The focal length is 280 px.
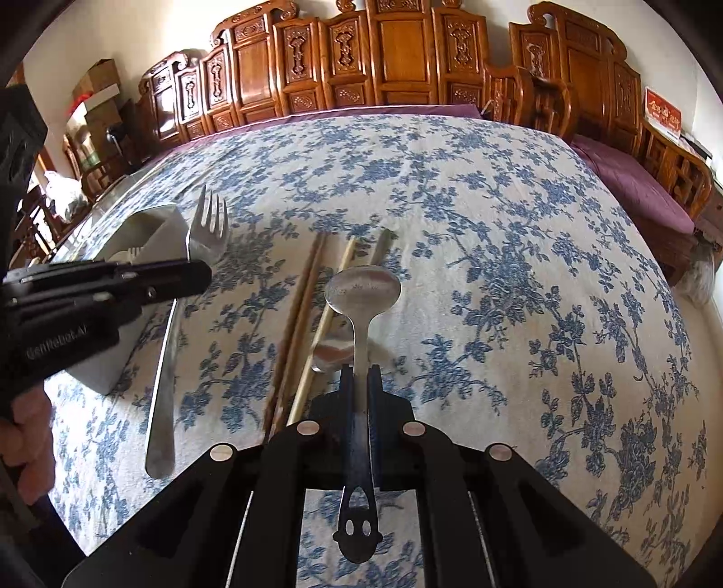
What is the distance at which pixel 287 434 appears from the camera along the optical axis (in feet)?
0.24

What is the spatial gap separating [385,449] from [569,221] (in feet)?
0.98

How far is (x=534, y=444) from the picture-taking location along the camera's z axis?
4.75 inches

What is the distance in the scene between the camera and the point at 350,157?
0.35 meters

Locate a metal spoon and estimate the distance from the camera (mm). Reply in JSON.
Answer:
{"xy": [363, 292], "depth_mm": 156}

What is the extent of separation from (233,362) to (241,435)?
0.05 metres

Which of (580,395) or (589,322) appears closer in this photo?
(580,395)

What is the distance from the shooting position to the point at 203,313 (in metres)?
0.21

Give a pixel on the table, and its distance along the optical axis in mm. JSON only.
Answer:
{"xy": [497, 226], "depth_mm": 229}

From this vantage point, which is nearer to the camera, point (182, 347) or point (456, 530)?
point (456, 530)

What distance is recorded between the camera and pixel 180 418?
15.4cm

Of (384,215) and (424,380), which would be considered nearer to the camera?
(424,380)

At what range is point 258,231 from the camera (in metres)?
0.27

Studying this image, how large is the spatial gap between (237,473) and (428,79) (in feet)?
4.14

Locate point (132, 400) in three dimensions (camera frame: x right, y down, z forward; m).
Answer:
(-0.190, 0.079, 0.164)

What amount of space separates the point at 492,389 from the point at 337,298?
10.6cm

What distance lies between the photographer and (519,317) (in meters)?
0.17

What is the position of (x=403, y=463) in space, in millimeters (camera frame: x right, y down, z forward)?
(12, 44, 68)

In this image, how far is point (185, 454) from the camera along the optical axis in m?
0.14
